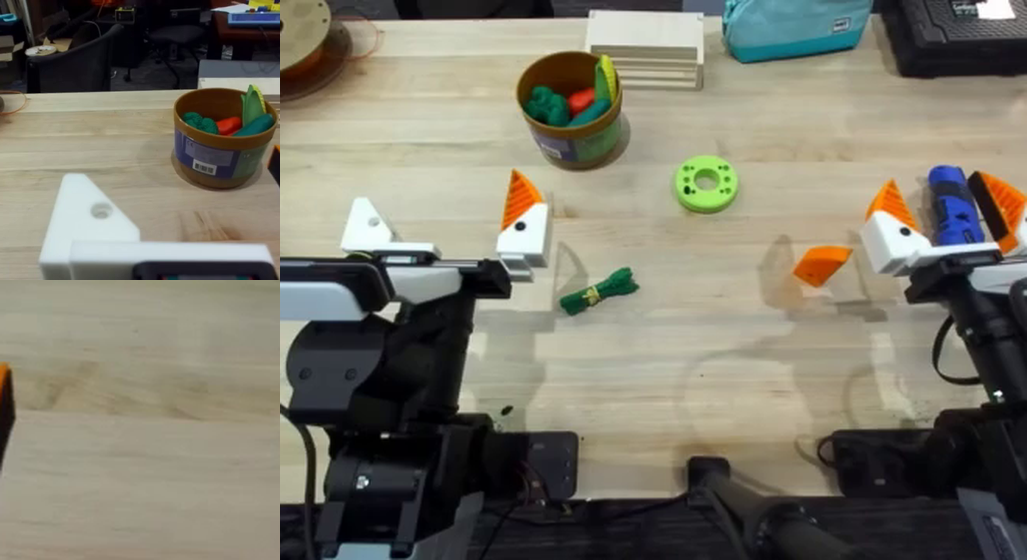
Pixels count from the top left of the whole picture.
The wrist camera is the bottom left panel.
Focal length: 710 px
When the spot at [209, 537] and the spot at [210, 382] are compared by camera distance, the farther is the spot at [210, 382].
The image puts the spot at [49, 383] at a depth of 16.8 inches.
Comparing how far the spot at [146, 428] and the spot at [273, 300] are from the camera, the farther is the spot at [273, 300].
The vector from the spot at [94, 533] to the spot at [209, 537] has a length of 2.2 inches.
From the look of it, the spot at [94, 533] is 13.8 inches from the camera.
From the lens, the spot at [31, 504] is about 14.3 inches away.
